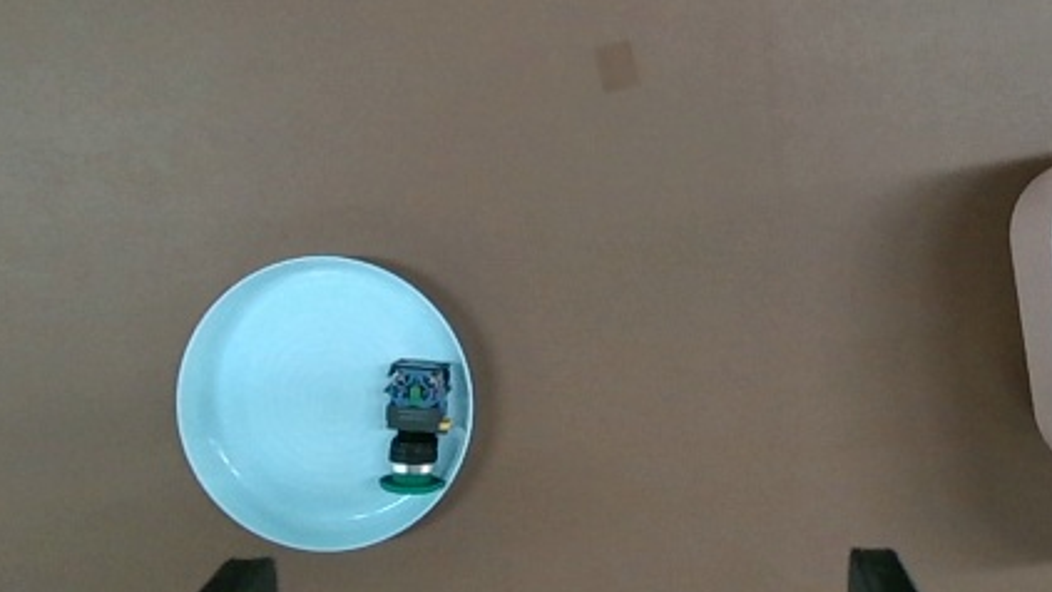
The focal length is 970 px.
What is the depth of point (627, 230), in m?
0.605
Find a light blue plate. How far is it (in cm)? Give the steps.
Pixel: (287, 361)
Edge pixels: (324, 257), (324, 550)
Size in pixels = 550 - 257 = 293 px
True size ~ 18.3 cm
Distance from the camera = focal length * true size / size in pixels = 970 * 18.3 / 293 = 60.6 cm
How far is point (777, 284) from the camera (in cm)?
60.5
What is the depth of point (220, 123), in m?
0.606
